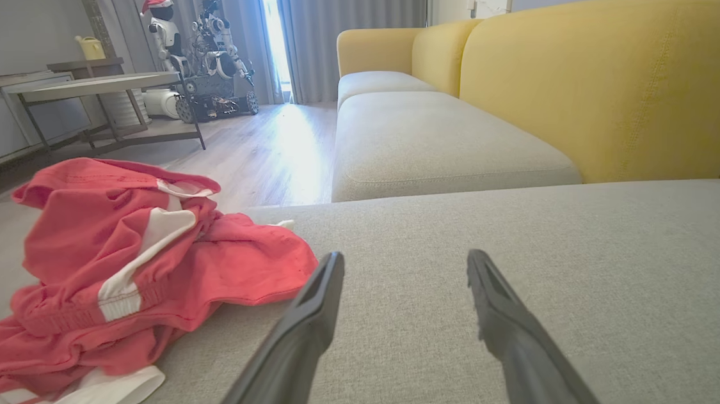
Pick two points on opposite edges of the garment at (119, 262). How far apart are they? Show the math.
Physical size ≈ 16.2 cm
Opposite edges: (69, 160), (162, 350)
Size in the image = √((162 - 69)² + (350 - 160)²) = 212 px
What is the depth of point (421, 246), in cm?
34.4
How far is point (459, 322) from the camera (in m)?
0.25
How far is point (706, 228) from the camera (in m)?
0.36
